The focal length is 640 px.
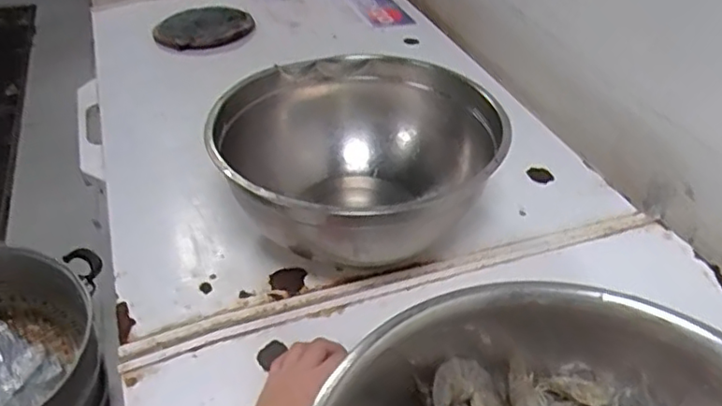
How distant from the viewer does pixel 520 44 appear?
140.2cm

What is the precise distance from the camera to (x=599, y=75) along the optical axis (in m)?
1.10

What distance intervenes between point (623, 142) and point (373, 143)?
1.460ft

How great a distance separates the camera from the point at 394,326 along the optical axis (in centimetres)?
49.8

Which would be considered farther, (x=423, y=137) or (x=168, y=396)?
(x=423, y=137)

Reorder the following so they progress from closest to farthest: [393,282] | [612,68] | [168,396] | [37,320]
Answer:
[168,396] < [393,282] < [612,68] < [37,320]

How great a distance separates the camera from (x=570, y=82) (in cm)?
117.9

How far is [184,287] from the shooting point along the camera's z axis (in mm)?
735

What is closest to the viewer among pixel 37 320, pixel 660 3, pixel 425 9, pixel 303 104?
pixel 303 104

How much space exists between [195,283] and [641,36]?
0.77 m

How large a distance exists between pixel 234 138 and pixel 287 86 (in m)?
0.12

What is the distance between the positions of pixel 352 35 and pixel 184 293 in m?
0.79

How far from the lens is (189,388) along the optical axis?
61.2cm

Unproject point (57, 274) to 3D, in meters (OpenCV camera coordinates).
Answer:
(-0.726, 0.171, 1.539)

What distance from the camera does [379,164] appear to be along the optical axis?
87.5 cm

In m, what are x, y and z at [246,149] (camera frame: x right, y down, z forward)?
(-0.143, -0.067, 0.805)

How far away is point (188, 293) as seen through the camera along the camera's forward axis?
72.4cm

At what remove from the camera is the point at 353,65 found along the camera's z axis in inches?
34.77

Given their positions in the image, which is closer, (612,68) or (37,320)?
(612,68)

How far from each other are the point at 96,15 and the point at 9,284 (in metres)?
0.73

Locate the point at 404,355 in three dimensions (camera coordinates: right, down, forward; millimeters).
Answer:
(35, 123, 519)

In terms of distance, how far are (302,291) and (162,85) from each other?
1.622 ft

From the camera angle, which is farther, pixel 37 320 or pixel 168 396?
pixel 37 320
